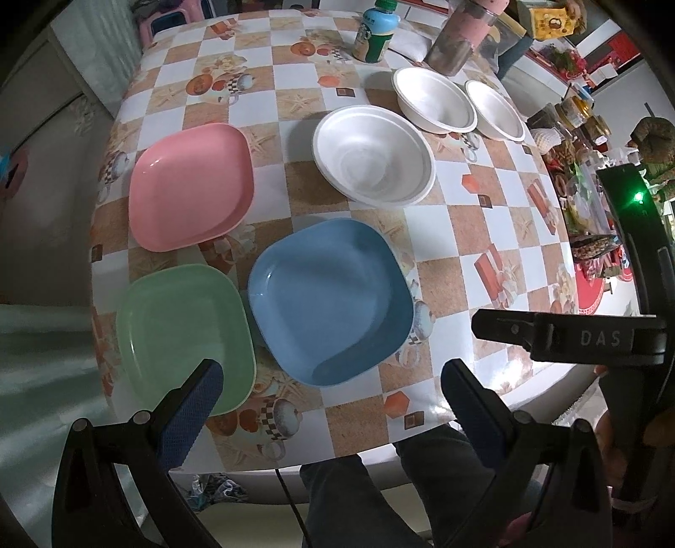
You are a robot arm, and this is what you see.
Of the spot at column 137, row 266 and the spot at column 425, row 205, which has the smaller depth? spot at column 137, row 266
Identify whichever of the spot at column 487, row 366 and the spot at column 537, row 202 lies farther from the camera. spot at column 537, row 202
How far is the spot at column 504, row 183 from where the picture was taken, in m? 0.310
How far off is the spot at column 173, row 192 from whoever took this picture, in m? 0.232
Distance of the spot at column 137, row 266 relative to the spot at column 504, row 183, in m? 0.495
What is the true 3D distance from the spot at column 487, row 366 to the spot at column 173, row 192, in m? 0.423
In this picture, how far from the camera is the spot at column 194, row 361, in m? 0.215
